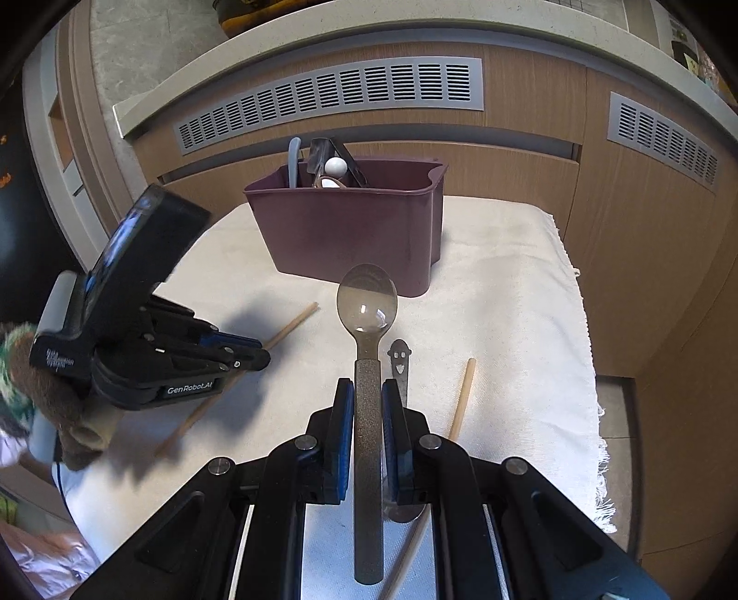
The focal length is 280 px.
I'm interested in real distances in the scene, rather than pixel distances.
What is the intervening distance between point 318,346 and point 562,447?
0.201 metres

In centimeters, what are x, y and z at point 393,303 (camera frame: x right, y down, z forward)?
(1.4, -0.5, 15.3)

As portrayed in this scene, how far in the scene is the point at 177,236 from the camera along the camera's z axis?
0.329 ft

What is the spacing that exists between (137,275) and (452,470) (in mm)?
137

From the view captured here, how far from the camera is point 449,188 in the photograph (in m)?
0.388

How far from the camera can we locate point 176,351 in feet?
0.468

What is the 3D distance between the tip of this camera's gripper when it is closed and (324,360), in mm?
99

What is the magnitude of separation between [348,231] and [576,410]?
0.226 meters

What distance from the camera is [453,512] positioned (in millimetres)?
48

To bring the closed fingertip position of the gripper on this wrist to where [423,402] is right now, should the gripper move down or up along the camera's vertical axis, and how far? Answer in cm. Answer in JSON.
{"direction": "down", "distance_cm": 2.4}

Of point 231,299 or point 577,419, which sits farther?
point 231,299

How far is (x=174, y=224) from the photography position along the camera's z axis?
9.6 cm

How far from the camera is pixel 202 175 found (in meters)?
0.488

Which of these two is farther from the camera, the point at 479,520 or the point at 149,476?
the point at 149,476

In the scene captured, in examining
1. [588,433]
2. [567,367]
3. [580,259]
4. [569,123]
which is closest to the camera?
[588,433]

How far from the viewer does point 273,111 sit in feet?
1.186

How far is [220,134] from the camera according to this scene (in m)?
0.406

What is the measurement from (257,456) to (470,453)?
0.143 meters

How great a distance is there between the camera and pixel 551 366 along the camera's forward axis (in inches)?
6.97

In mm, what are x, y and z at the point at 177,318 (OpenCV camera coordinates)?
(-141, 4, 178)

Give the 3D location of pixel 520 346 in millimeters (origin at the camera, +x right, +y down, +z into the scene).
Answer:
(117, 25, 194)

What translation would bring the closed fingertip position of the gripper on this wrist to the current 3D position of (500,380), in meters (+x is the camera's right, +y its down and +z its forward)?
(0.093, 0.011, 0.051)

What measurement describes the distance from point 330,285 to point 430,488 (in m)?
0.239

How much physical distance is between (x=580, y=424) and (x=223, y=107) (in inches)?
25.32

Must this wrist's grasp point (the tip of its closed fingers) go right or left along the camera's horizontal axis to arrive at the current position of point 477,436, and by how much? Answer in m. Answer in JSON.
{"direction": "right", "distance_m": 0.069}

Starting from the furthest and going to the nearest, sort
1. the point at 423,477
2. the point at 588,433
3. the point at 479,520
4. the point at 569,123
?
the point at 569,123 > the point at 588,433 > the point at 423,477 > the point at 479,520

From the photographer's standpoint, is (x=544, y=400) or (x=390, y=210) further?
(x=390, y=210)
